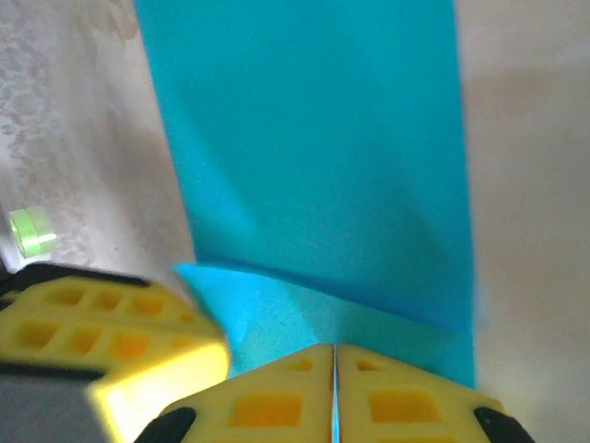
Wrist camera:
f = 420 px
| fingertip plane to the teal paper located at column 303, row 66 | 1.6 centimetres |
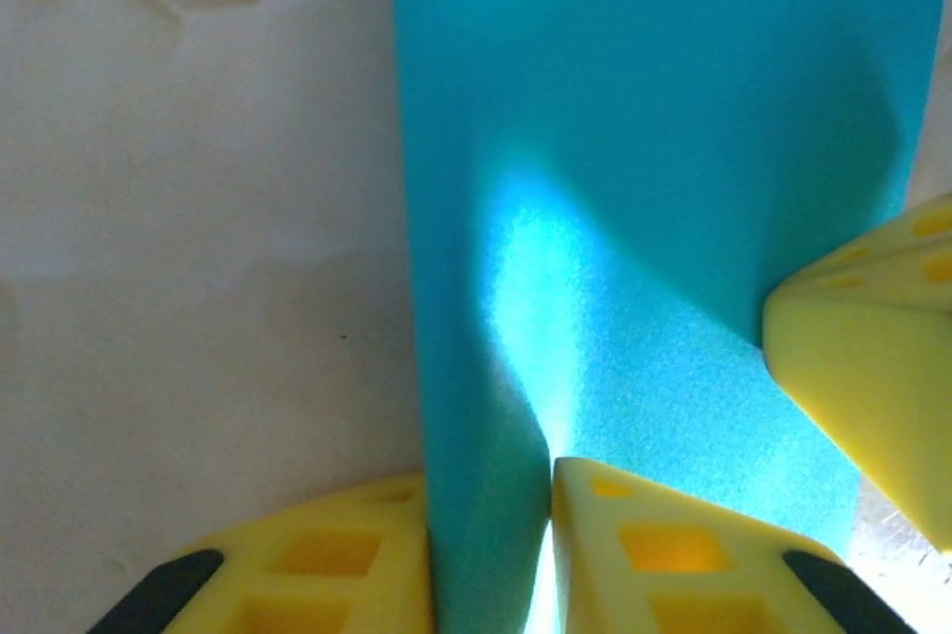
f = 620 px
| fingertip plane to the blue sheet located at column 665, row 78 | 1.8 centimetres |
